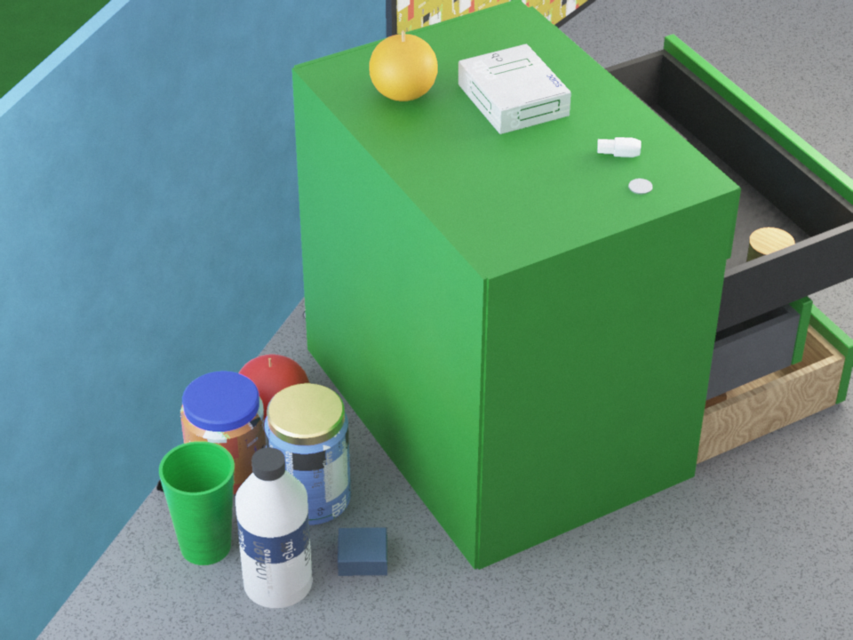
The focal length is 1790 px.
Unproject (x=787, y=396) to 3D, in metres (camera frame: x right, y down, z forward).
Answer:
(0.371, 0.079, 1.832)

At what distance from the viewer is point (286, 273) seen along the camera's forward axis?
2887 mm

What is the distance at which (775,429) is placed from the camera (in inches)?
73.12

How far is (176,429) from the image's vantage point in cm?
266.8

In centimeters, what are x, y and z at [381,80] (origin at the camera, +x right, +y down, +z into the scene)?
(-4.1, -22.1, 164.6)

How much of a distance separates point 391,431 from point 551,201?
0.355 m

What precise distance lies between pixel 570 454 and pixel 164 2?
926 millimetres

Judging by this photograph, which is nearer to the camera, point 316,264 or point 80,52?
point 316,264

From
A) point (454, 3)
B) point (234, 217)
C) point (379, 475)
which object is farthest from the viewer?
point (234, 217)

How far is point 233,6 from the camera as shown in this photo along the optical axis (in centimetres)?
245.5

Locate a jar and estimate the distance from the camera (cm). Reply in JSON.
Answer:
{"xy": [313, 445], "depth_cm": 169.1}

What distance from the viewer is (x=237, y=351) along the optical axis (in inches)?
110.06

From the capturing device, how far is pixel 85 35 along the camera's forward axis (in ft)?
7.011

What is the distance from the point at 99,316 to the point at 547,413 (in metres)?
0.907

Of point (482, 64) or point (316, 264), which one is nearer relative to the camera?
point (482, 64)

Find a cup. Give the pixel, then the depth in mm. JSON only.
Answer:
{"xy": [200, 510], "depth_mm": 1661}

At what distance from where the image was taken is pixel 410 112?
1661mm

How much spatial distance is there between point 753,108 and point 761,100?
498mm

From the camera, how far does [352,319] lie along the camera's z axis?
179.7 cm
